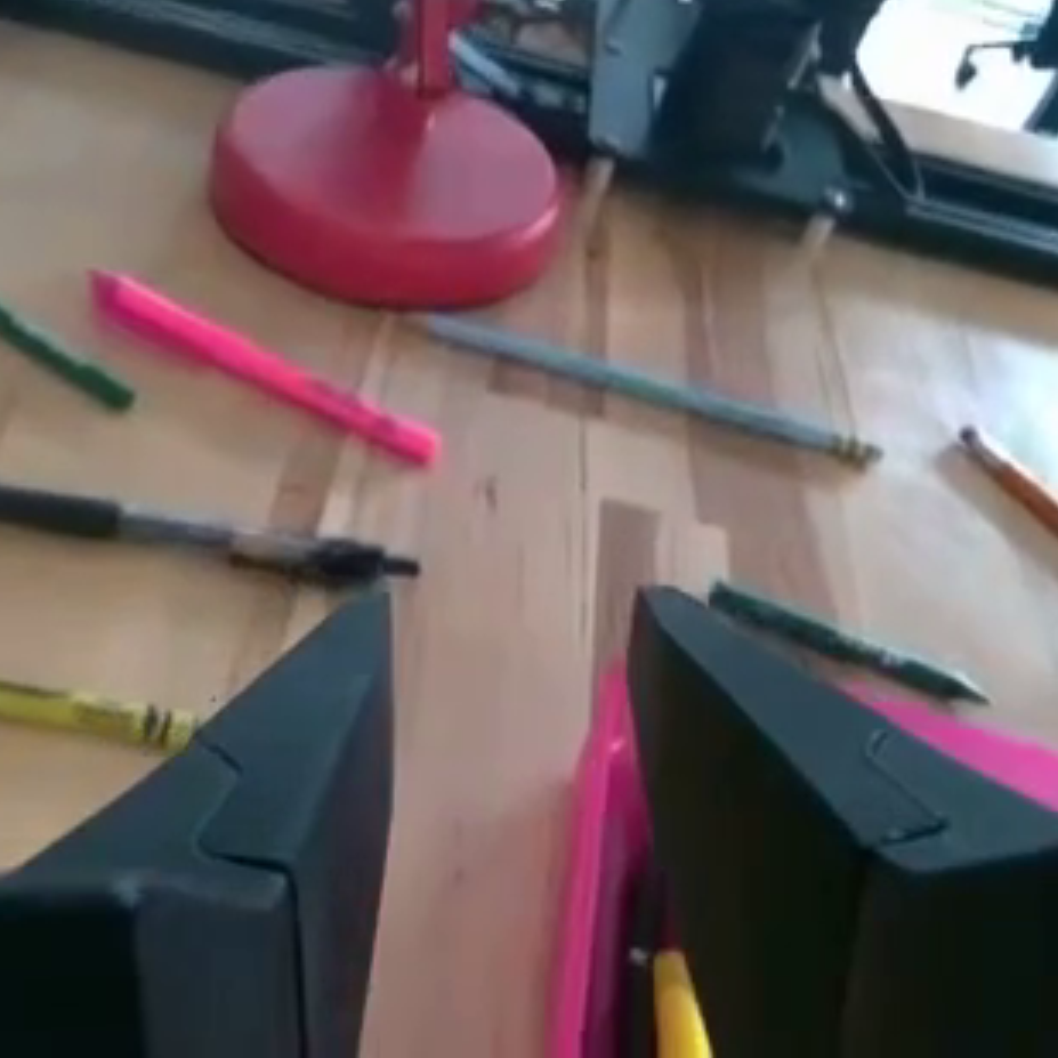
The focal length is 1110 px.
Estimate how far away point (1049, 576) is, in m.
0.388
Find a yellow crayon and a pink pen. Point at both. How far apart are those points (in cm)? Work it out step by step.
Yellow crayon: at (22, 703), depth ≈ 27.2 cm
Pink pen: at (261, 368), depth ≈ 37.4 cm
Gap in the image plane ≈ 10.1 cm
Depth gap = 37.4 - 27.2 = 10.2 cm
Total distance = sqrt(gap in the image plane^2 + depth gap^2) = sqrt(10.1^2 + 10.2^2) = 14.4 cm
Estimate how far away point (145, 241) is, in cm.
42.1
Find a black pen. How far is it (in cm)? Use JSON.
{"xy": [159, 525], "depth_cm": 31.9}
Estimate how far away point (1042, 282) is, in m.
0.532
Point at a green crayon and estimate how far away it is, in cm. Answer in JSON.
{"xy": [46, 350], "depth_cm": 36.2}
